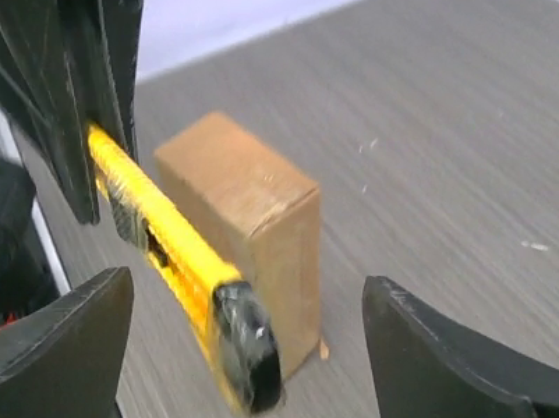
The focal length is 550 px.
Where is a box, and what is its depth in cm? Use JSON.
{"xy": [244, 197], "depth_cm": 29.1}
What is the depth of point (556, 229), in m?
0.487
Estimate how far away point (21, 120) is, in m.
0.191
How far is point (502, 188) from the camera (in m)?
0.521
